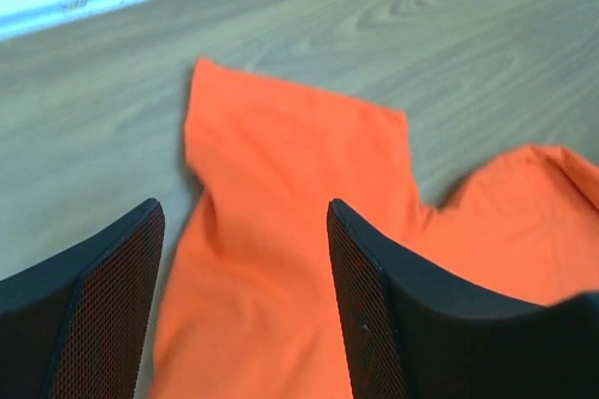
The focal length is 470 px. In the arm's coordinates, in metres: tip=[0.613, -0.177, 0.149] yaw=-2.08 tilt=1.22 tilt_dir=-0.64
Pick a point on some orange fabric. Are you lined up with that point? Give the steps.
Orange fabric: at (541, 228)
Going straight down, the gripper lands at: (172, 245)
Error right in the image ~ 0.289 m
Error up in the image ~ 0.023 m
Image right, in the arm's axes = (cos(yaw), sin(yaw)) = (cos(-2.08), sin(-2.08)) = (-0.487, -0.873)
Image up, in the arm's axes = (-sin(yaw), cos(yaw)) = (0.873, -0.487)
Move = error right * image right + error up * image up = 0.289 * (-0.487, -0.873) + 0.023 * (0.873, -0.487) = (-0.121, -0.263) m
Target = tip + move = (0.613, -0.177) + (-0.121, -0.263) = (0.492, -0.440) m
Distance to move = sqrt((-0.121)**2 + (-0.263)**2) = 0.289 m
Lined up (within 0.02 m)? 0.289 >= 0.02, so no
